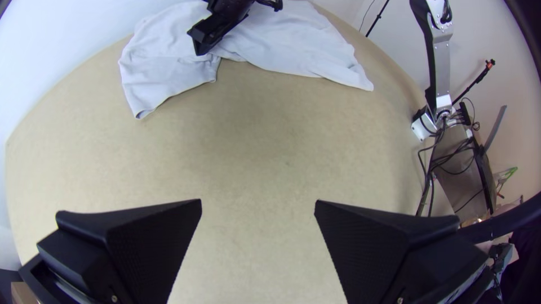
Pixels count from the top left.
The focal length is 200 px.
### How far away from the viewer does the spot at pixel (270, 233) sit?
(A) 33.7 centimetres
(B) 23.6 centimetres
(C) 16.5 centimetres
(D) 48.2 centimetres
B

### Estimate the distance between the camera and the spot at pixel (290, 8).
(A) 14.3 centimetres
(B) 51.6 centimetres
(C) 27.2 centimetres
B

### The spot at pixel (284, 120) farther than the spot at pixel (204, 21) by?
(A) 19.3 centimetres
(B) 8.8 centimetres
B

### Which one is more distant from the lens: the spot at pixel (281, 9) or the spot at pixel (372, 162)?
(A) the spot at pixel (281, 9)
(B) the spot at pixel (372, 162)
B

